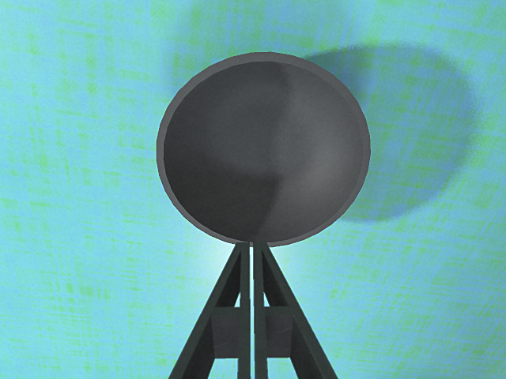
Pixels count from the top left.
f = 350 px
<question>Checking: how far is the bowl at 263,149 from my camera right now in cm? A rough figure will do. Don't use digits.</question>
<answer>Seventeen centimetres.</answer>
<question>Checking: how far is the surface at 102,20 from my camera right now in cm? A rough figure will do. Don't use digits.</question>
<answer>Fourteen centimetres.</answer>
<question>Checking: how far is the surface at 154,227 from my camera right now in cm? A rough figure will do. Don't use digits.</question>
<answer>Twenty centimetres.</answer>
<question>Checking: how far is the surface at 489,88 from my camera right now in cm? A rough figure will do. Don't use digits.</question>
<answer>Sixteen centimetres.</answer>
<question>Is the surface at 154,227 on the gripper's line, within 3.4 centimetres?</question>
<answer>No.</answer>
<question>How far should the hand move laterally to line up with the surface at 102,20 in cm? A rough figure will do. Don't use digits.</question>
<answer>Left: six centimetres.</answer>
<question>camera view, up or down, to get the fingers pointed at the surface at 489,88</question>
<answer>Up.</answer>
